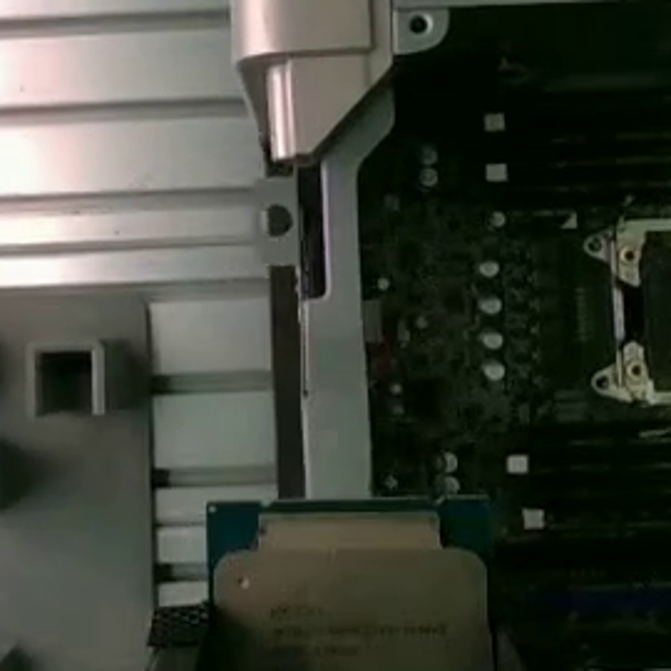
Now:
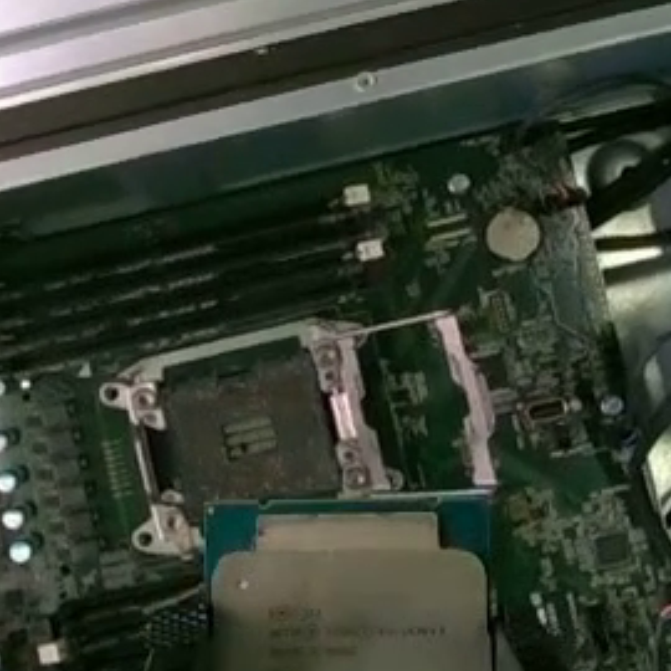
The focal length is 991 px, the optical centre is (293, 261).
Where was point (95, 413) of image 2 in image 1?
[575, 262]
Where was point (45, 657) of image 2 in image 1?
[515, 466]
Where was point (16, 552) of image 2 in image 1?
[490, 370]
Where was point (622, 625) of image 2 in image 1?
out of view
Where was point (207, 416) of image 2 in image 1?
out of view
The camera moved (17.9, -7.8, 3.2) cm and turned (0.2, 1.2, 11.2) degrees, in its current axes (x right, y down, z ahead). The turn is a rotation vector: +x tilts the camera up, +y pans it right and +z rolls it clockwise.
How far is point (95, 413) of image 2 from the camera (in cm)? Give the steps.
Same point in image 1: (575, 262)
Lens distortion: small
With the camera's turn undone = (575, 262) rotated by (-0.2, -1.2, -11.2) degrees = (548, 213)
Shift in x = 548 - 95 = 453 px
Pixels from centre = 548 - 293 = 255 px
Depth = (focal length × move right - pixels from centre × move ahead) / shift = (991 × 17.9 - 255 × 3.2) / 453 = (17738.9 - 816) / 453 = 16922.9 / 453 = 37.4 cm
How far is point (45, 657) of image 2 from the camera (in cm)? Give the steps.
Same point in image 1: (515, 466)
Lens distortion: small
With the camera's turn undone = (515, 466) rotated by (-0.2, -1.2, -11.2) degrees = (529, 424)
Shift in x = 529 - 45 = 484 px
Pixels from centre = 529 - 293 = 236 px
Depth = (focal length × move right - pixels from centre × move ahead) / shift = (991 × 17.9 - 236 × 3.2) / 484 = (17738.9 - 755.2) / 484 = 16983.7 / 484 = 35.1 cm
